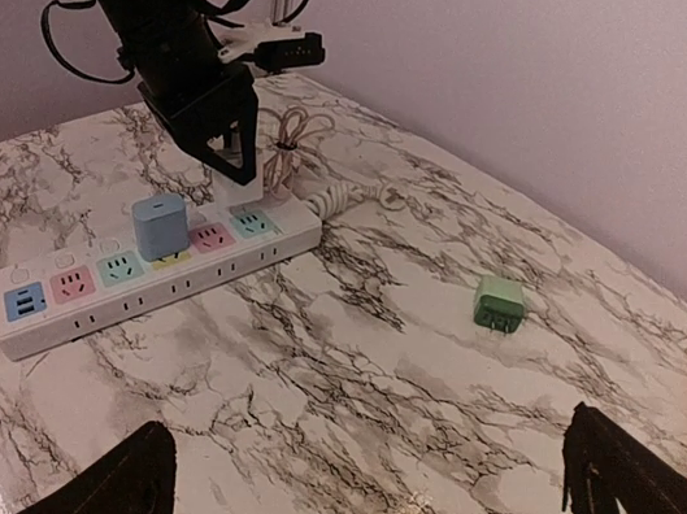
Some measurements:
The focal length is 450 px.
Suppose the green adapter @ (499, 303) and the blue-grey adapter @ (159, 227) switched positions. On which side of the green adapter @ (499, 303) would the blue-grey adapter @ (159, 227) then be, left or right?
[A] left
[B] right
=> [B] right
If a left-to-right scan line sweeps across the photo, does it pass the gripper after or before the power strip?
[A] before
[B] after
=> [B] after
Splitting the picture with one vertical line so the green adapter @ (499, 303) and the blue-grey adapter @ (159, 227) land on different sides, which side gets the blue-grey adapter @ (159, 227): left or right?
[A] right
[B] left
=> [B] left
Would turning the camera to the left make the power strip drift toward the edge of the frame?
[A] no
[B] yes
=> [A] no
